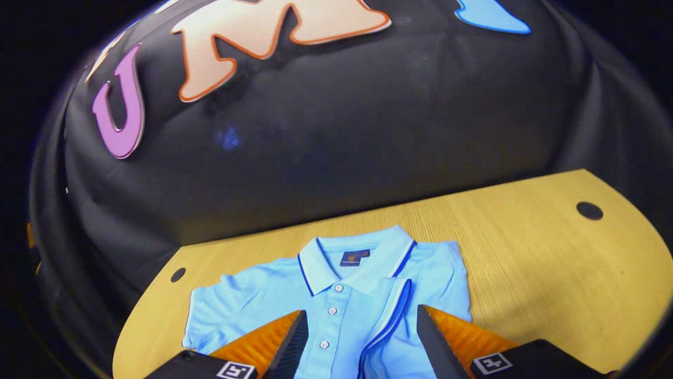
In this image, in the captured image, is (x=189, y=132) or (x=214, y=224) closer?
(x=189, y=132)

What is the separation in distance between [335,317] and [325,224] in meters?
0.222

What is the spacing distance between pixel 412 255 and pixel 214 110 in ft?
1.305

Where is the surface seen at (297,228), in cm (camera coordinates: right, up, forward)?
(-8.0, -8.6, 43.5)

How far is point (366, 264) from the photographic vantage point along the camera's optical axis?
274 mm

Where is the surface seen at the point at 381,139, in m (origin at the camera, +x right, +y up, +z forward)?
(0.067, 0.088, 0.330)

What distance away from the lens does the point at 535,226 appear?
0.223 metres

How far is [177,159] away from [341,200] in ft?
1.154

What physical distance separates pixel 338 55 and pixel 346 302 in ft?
1.216

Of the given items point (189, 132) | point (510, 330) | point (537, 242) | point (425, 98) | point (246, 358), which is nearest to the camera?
point (246, 358)

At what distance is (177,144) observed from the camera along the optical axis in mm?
346

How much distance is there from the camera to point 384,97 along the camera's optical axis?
0.295m

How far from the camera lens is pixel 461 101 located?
281mm

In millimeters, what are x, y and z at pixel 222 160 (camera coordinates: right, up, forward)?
(-209, 65, 366)

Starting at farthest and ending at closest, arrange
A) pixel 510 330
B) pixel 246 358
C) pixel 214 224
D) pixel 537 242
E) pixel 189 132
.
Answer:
pixel 214 224 > pixel 189 132 > pixel 537 242 > pixel 510 330 > pixel 246 358

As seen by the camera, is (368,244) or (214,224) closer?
(368,244)

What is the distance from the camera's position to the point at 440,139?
318 mm

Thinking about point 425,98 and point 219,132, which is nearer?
point 425,98

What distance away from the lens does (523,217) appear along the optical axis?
0.249 meters

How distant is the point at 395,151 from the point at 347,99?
4.66 inches

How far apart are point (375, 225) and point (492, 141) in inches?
10.55

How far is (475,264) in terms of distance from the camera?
0.218m

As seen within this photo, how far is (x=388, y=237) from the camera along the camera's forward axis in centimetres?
30.8
